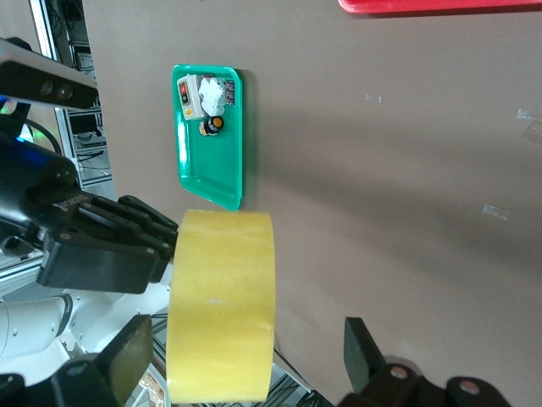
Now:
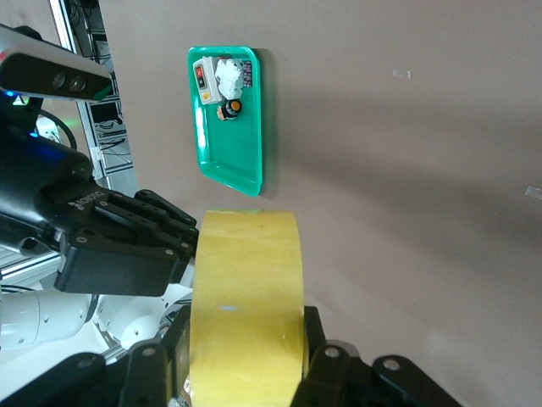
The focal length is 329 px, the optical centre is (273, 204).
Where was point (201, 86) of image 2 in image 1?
[184, 102]
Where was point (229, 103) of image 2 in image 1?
[211, 119]
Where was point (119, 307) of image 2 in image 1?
[93, 320]
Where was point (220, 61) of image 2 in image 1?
[204, 79]
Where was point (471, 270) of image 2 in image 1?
[437, 281]
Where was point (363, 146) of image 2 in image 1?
[339, 164]
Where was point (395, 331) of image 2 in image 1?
hidden
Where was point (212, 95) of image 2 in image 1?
[195, 111]
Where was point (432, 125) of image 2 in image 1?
[401, 147]
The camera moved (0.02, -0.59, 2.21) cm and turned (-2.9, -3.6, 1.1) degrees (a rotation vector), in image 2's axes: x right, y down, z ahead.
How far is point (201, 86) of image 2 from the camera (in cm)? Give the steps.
Match in image 1: (184, 102)
Lens distortion: small
Corrected for the turn = (184, 102) rotated by (2.9, 3.6, -1.1) degrees = (202, 87)
Parallax in x = 202 - 201 = 1 px, too small to triangulate
Estimated depth ≈ 78.7 cm
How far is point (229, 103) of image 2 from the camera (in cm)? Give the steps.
Match in image 1: (211, 119)
Lens distortion: small
Corrected for the turn = (211, 119) rotated by (2.9, 3.6, -1.1) degrees = (230, 103)
Parallax in x = 230 - 229 = 1 px, too small to triangulate
Estimated depth ≈ 76.1 cm
